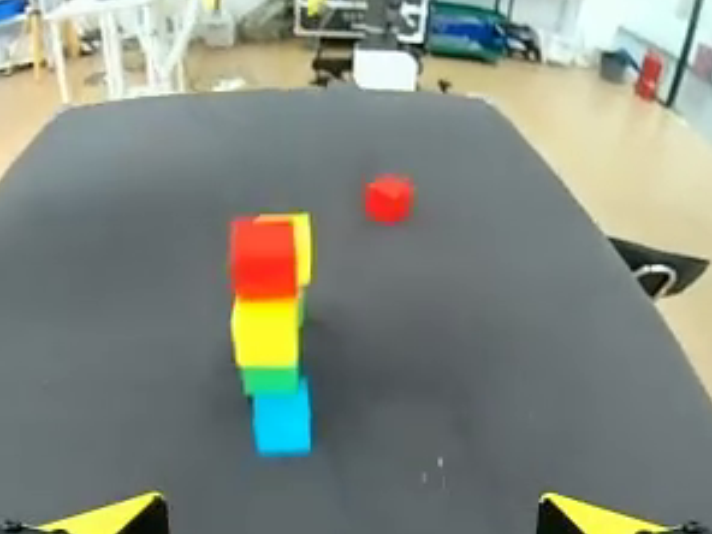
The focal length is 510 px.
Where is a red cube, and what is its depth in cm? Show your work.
Location: (263, 258)
Edge pixels: (264, 222), (264, 299)
Span in pixels = 299 − 222 = 77 px
Actual span ≈ 3.6 cm
Distance = focal length × actual span / span in pixels = 510 × 3.6 / 77 = 23.8 cm
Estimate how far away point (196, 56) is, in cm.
317.3
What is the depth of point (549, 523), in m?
0.096
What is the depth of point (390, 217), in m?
0.453
